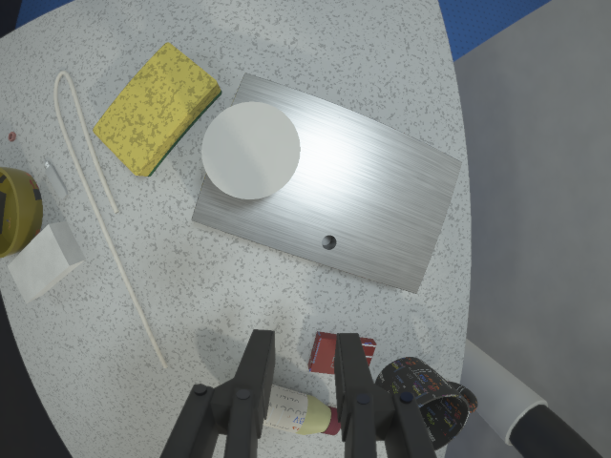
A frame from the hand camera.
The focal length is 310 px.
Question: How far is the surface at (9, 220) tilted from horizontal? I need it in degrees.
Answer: roughly 0°

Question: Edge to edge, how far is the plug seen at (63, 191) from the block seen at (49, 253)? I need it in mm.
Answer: roughly 21 mm

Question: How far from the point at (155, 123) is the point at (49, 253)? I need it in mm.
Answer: roughly 158 mm

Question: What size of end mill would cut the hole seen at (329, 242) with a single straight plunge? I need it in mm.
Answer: roughly 11 mm

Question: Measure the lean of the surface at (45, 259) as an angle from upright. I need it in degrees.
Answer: roughly 90°

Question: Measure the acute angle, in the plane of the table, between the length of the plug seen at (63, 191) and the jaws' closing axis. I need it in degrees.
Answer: roughly 51°

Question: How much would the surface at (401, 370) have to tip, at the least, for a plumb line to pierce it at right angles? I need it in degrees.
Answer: roughly 84°

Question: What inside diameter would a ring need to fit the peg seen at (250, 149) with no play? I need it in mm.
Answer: roughly 53 mm

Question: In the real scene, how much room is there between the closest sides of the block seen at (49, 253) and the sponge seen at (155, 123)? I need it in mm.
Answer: roughly 93 mm

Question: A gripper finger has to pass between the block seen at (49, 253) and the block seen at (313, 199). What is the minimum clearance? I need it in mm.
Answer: roughly 133 mm

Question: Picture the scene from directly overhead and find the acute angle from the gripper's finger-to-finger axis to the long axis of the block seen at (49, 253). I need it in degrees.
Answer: roughly 32°

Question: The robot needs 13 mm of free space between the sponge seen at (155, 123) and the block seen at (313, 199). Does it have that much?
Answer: yes

